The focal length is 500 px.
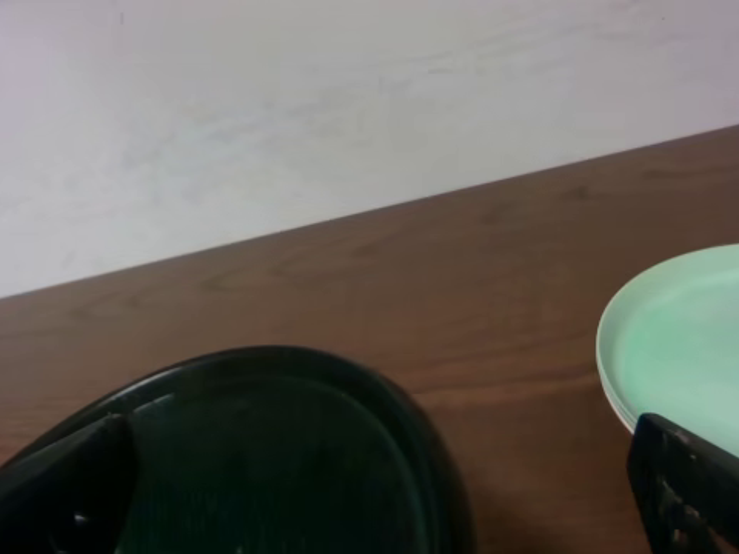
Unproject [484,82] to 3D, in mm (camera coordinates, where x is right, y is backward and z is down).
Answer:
(123, -532, -209)

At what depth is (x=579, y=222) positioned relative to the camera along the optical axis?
1.494 ft

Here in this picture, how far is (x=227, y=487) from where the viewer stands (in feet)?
1.030

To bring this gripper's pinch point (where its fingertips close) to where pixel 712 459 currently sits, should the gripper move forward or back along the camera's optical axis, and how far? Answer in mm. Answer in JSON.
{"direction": "back", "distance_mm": 19}

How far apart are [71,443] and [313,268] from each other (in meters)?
0.461

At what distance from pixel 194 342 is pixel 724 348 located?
0.423m

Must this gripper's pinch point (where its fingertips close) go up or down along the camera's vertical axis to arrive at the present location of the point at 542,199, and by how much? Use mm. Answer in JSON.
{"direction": "up", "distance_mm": 115}

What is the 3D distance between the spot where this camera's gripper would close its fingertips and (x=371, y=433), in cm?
22.9

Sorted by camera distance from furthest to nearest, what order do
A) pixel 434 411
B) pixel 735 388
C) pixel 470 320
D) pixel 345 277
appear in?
pixel 345 277 → pixel 470 320 → pixel 434 411 → pixel 735 388

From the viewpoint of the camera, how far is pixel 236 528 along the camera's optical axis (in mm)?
287

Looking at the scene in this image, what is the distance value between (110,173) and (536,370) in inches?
22.81

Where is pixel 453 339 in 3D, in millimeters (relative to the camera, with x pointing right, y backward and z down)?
(63, -373, 46)

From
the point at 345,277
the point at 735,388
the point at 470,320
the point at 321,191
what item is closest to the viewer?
the point at 735,388

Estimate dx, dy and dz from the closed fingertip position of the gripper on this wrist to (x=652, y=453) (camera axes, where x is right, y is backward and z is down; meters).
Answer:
(0.051, 0.005, -0.002)

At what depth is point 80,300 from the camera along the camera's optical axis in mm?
660

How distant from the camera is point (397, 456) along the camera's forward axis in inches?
11.50

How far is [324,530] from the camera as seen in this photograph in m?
0.269

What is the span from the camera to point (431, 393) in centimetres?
33.4

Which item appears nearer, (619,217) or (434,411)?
(434,411)

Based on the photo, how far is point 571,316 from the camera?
355mm

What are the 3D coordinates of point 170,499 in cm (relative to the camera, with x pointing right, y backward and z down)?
(-12.7, -31.9, 14.2)

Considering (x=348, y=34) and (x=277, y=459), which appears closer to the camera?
(x=277, y=459)

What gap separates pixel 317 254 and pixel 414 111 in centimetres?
19.4

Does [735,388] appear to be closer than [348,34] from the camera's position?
Yes

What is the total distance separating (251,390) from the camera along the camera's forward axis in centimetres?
38.5

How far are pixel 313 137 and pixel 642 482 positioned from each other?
547mm

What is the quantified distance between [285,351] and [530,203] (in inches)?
11.49
